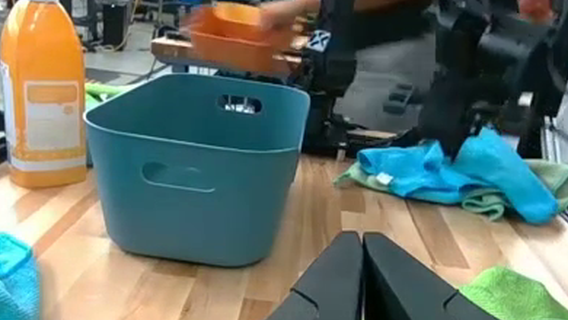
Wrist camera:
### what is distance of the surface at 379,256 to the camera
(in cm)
8.8 cm.

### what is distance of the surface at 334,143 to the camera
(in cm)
75.1 cm.

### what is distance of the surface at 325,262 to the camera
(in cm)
8.6 cm.

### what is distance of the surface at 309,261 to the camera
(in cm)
45.5 cm.

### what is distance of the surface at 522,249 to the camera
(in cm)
52.4 cm.

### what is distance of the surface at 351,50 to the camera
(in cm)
69.7 cm.

